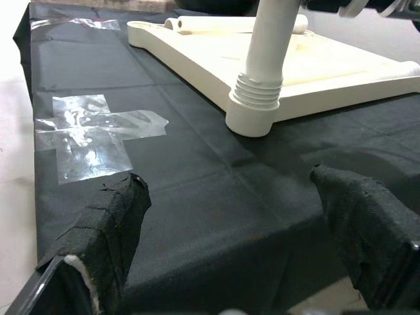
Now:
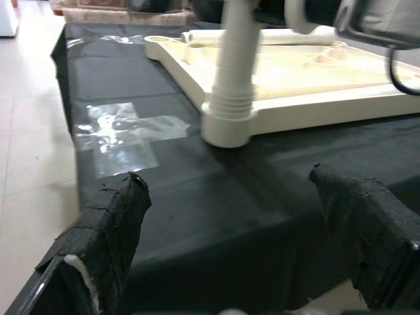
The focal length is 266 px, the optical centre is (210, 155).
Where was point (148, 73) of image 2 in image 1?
[123, 62]
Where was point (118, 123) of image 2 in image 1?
[88, 118]
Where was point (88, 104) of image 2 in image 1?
[53, 94]
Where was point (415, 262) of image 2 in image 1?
on the gripper
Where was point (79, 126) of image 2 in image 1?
[40, 120]
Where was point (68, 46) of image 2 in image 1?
[32, 28]
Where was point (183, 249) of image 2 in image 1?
[162, 271]
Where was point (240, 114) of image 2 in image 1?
moved
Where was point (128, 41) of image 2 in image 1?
[101, 26]
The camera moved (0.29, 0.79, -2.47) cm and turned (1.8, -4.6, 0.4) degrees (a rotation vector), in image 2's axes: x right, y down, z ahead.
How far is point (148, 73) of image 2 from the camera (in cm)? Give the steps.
Match in image 1: (123, 62)
Lens distortion: small
Without the rotation = (123, 62) rotated by (-1.8, 4.6, -0.4) degrees = (146, 74)
Shift in x = 146 - 148 = -2 px, too small to triangulate
Estimated depth ~ 42.1 cm
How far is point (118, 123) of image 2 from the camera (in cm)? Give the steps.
Match in image 1: (88, 118)
Lens distortion: small
Without the rotation = (88, 118) rotated by (-1.8, 4.6, -0.4) degrees = (113, 128)
Shift in x = 113 - 118 = -5 px, too small to triangulate
Estimated depth ~ 28.5 cm
